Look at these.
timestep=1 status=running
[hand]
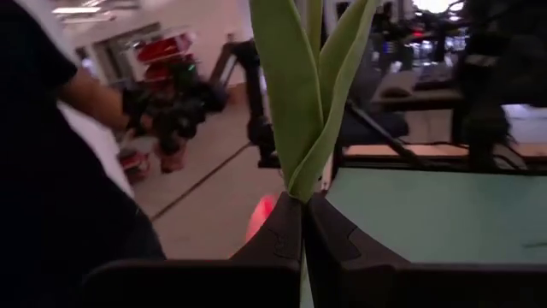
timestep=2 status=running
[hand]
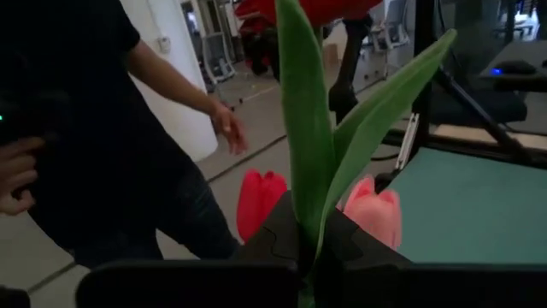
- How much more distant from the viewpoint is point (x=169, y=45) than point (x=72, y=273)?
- 61 centimetres
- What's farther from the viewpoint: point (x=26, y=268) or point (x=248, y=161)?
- point (x=248, y=161)
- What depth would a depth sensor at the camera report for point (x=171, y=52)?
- 251 centimetres
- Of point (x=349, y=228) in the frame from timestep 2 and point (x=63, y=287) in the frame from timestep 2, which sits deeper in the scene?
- point (x=63, y=287) in the frame from timestep 2
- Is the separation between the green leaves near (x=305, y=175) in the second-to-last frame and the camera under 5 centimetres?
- no
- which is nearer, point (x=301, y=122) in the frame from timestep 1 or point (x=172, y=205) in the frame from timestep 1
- point (x=301, y=122) in the frame from timestep 1
